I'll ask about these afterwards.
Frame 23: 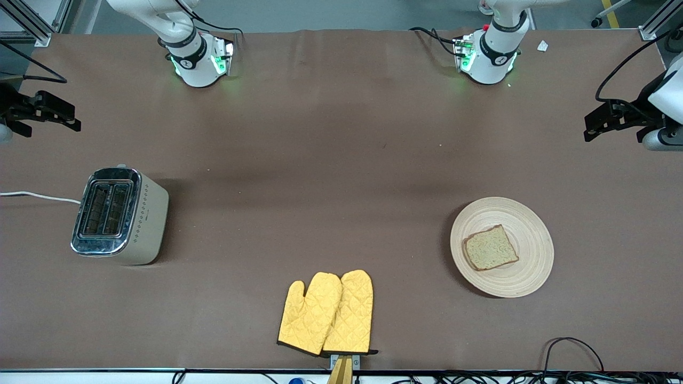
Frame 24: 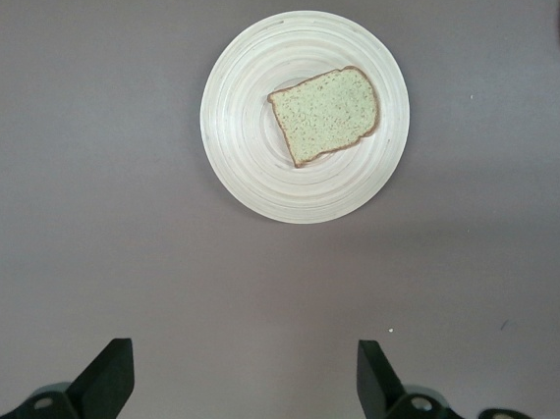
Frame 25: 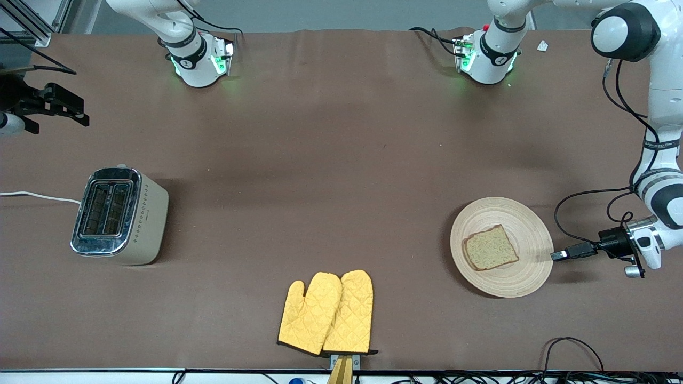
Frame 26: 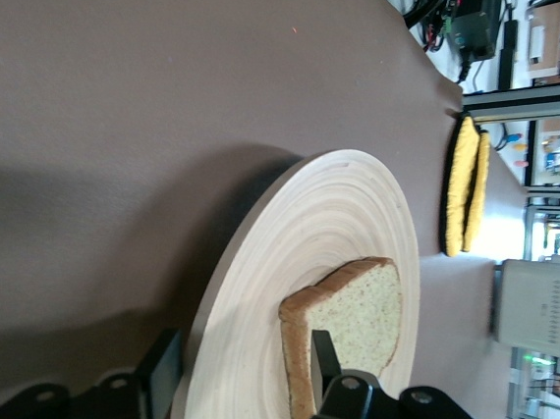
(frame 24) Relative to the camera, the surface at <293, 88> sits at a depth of 56 cm.
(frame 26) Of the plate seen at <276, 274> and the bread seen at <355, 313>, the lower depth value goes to the plate.
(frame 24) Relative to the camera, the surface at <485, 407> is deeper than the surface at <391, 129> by 11 cm.
